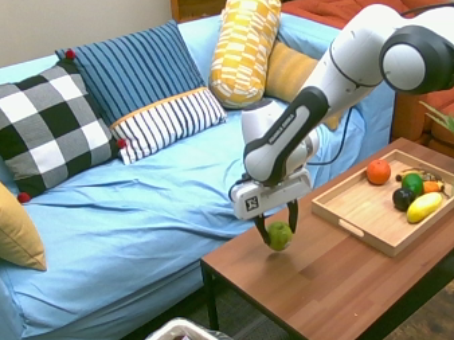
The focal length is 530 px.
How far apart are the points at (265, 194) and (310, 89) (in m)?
0.356
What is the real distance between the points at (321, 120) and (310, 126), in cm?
2.3
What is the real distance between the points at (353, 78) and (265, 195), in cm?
41.7
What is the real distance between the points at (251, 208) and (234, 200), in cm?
4.5
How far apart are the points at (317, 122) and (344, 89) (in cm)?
7.8
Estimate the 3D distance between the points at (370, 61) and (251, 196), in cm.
46.0
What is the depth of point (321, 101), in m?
0.943
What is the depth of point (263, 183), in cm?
107.2
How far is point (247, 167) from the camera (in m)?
1.073
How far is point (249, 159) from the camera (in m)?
1.063
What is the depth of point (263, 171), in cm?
105.1
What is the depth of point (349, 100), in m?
0.956
